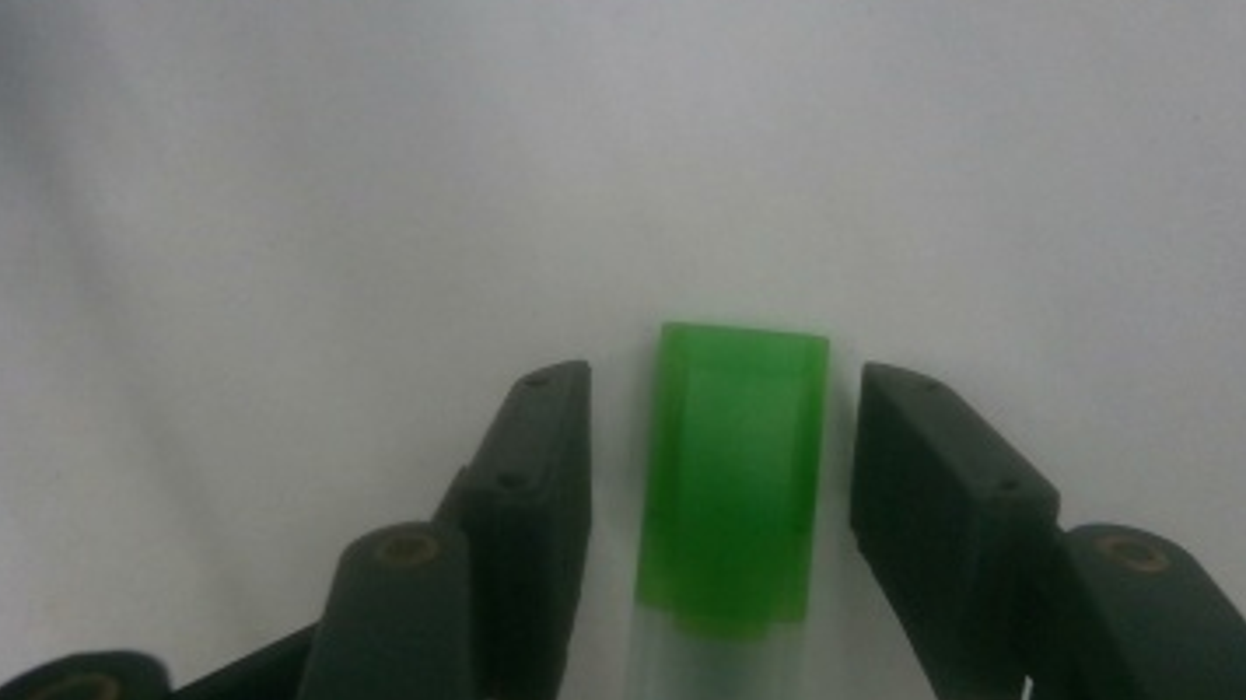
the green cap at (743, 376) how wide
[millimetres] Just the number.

23

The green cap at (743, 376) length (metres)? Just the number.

0.043

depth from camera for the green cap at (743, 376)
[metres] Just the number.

0.105

